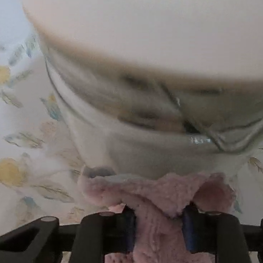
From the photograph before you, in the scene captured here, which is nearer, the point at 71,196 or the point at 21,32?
the point at 71,196

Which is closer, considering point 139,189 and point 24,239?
point 24,239

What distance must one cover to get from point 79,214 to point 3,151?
104 millimetres

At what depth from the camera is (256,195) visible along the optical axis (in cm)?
21.9

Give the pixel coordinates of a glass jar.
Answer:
(132,134)

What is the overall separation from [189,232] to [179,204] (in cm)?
1.6

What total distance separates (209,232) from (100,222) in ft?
0.134

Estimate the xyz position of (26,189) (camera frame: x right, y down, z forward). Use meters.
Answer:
(-0.095, 0.051, 0.223)

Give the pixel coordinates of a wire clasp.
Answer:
(232,136)

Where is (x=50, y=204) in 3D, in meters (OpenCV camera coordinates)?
(-0.070, 0.062, 0.217)

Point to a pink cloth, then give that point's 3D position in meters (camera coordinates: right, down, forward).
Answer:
(160, 201), at (0.012, 0.030, 0.112)

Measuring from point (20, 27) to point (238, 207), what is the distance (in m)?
0.349

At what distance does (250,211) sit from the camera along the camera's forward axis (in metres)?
0.211

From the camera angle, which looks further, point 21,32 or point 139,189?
point 21,32

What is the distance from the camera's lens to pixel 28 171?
9.17 inches

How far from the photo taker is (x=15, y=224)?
207 mm

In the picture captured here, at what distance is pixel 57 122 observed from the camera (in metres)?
0.261

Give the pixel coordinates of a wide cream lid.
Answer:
(160,26)

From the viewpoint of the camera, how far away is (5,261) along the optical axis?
0.208ft

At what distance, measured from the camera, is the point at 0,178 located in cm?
23.0

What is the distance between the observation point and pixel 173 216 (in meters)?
0.113
